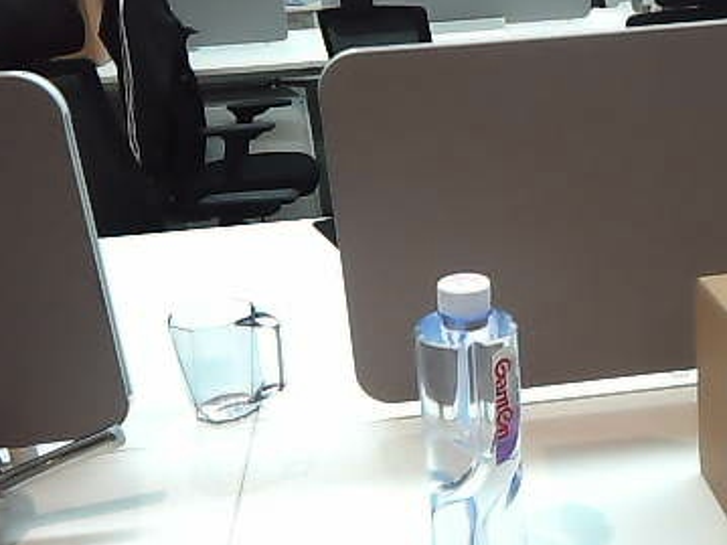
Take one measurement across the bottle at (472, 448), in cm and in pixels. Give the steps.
Actual size ≈ 5.8 cm
Opposite edges: (425, 451), (518, 446)
Size in pixels = √((518 − 425)² + (451 − 446)²) = 93 px
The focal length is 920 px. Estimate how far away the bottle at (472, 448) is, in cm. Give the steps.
Distance = focal length × actual size ÷ size in pixels = 920 × 5.8 ÷ 93 = 57.4 cm
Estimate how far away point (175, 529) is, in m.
0.732
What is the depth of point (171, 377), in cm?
99.7
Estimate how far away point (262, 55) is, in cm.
389.9
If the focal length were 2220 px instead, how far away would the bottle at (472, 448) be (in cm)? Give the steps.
Distance = focal length × actual size ÷ size in pixels = 2220 × 5.8 ÷ 93 = 138.5 cm
